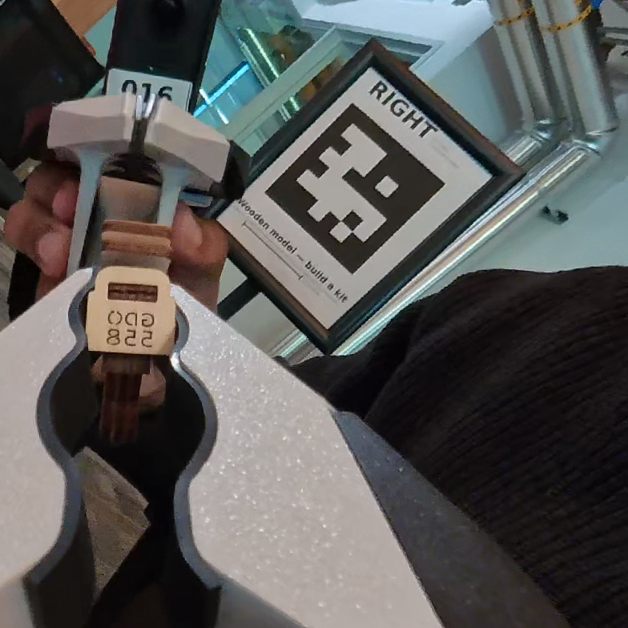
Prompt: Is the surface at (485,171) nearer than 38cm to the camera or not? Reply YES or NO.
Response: NO

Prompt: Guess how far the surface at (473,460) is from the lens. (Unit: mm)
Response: 321

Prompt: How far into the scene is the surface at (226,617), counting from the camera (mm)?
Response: 69

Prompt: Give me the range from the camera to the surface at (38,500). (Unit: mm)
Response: 72

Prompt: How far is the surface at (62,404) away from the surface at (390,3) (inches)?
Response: 165.8

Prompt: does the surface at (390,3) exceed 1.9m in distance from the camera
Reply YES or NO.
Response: YES

